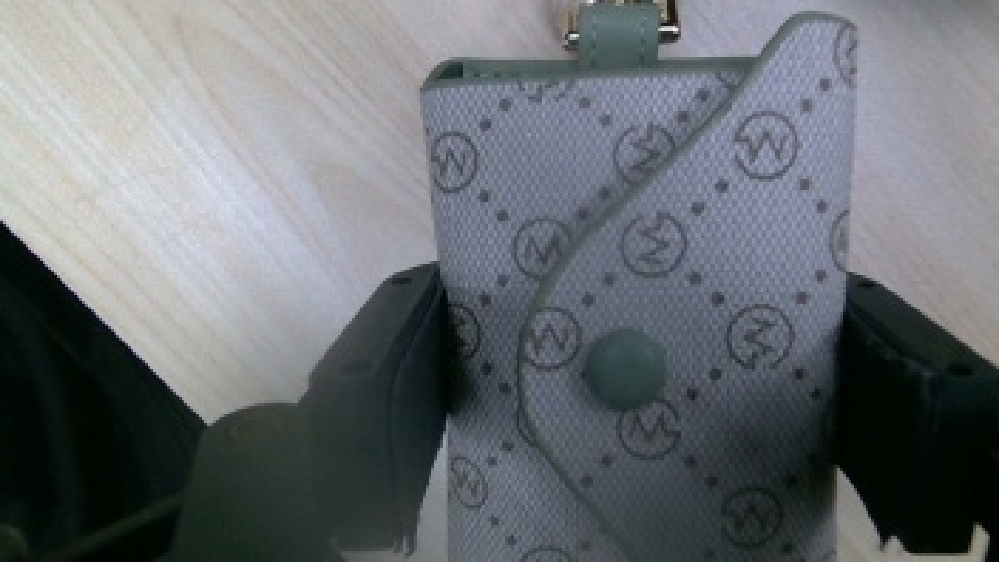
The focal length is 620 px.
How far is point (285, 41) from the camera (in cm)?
13.6
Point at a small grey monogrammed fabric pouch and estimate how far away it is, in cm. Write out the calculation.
Position in the image: (642, 185)
Edge pixels: (449, 312), (841, 312)
Span in pixels = 841 - 449 = 392 px
True span ~ 5.2 cm
Depth = focal length * true span / span in pixels = 620 * 5.2 / 392 = 8.2 cm
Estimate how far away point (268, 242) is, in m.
0.148
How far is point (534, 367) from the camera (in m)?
0.080
